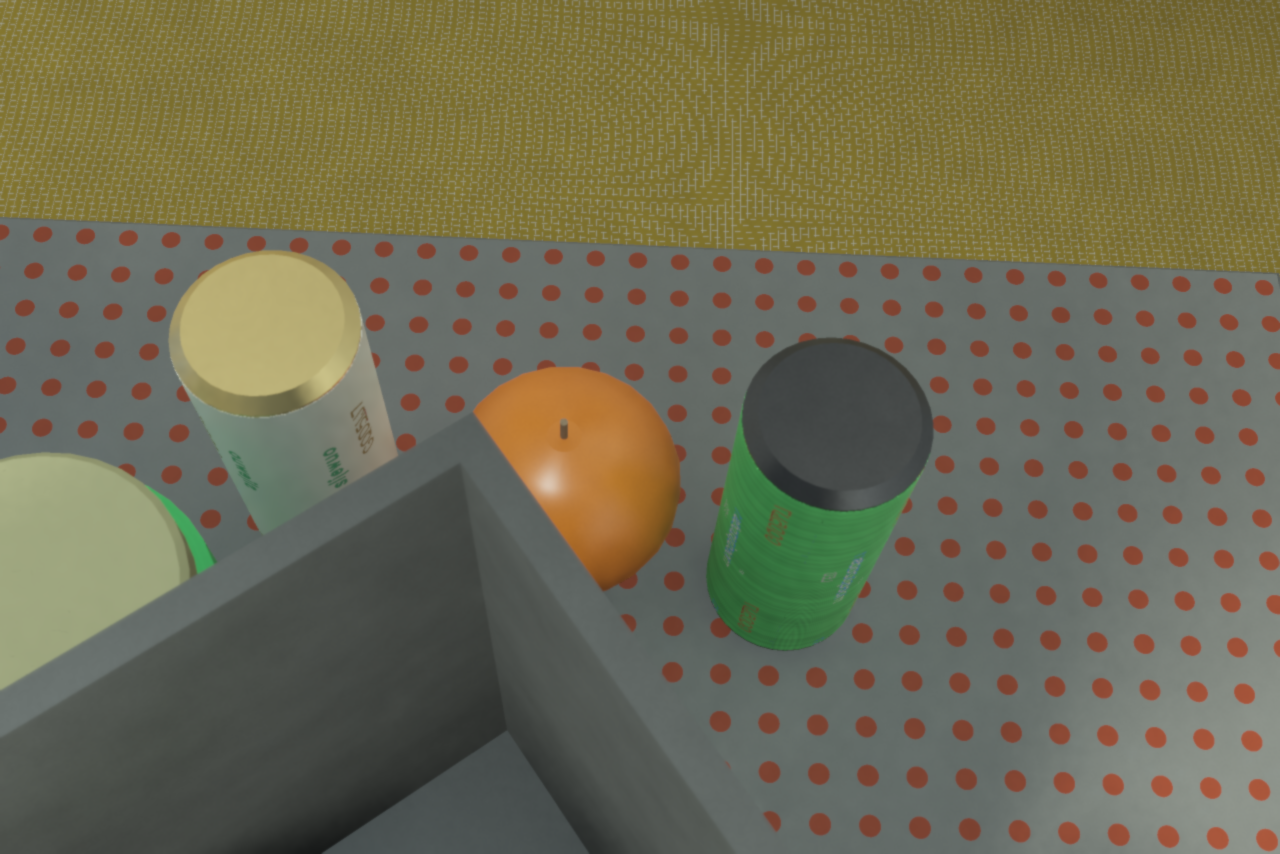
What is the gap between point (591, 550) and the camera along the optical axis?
467mm

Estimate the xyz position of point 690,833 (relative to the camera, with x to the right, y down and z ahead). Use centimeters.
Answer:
(1.0, 8.2, 29.6)

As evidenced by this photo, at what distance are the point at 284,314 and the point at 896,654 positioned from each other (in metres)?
0.241

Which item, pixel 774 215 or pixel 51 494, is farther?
pixel 774 215

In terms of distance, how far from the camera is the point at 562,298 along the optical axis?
570 millimetres

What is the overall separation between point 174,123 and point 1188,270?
138.1 cm

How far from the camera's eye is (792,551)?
42.6 centimetres

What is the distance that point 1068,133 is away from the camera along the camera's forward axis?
68.79 inches

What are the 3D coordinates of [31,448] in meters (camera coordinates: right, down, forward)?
(-0.220, 0.008, 0.535)

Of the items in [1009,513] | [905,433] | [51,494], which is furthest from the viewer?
[1009,513]

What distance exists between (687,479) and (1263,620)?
0.210 metres

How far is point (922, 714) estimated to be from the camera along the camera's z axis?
1.654 ft

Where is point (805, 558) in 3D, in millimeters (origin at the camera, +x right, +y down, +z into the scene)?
(48, 38, 428)

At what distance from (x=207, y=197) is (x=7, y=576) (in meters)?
1.372

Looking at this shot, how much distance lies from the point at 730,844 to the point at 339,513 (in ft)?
0.325

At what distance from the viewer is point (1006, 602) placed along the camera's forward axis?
523 mm

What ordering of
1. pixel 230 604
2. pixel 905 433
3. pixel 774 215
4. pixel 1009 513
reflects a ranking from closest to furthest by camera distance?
pixel 230 604
pixel 905 433
pixel 1009 513
pixel 774 215

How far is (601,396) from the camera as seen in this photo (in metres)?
0.477

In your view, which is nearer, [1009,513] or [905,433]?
[905,433]

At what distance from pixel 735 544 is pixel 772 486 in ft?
0.190

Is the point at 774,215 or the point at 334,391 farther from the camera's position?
the point at 774,215

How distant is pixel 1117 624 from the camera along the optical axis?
0.521 meters

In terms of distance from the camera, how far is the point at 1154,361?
1.864ft
